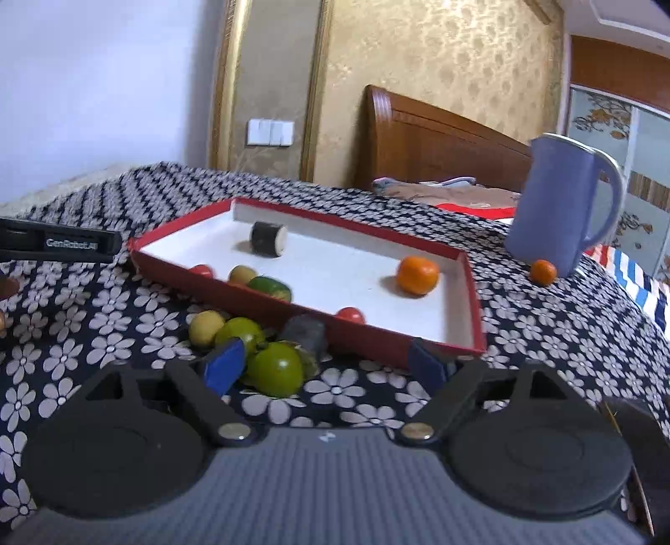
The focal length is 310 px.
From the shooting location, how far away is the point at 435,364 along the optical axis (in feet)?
0.346

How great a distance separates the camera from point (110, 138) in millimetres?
834

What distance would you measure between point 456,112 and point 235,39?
127.8 centimetres

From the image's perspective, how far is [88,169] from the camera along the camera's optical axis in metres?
0.826

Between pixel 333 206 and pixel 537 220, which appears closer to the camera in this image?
pixel 537 220

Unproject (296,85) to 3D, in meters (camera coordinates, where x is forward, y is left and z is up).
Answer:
(1.031, 0.108, 0.673)

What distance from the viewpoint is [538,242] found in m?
0.438

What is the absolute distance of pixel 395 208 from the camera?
23.95 inches

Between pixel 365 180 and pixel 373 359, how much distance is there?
1177 mm

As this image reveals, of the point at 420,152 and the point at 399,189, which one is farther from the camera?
the point at 420,152

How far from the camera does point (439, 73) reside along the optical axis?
4.476 feet

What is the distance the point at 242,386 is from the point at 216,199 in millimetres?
441

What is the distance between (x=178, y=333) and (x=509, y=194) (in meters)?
1.903

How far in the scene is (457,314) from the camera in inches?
11.02

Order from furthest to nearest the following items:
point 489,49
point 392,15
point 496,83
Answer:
point 496,83 > point 489,49 > point 392,15

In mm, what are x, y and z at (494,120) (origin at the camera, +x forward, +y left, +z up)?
(1733, -1153, 982)

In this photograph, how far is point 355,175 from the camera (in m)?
1.371

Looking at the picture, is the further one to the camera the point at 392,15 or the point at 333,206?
the point at 392,15

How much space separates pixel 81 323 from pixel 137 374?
188 mm

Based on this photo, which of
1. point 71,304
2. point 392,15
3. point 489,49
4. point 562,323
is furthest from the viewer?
point 489,49

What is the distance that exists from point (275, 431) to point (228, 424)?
1.1 cm

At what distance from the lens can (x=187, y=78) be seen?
2.944 feet

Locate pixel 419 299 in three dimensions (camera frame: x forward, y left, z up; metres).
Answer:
(0.306, -0.095, -0.034)
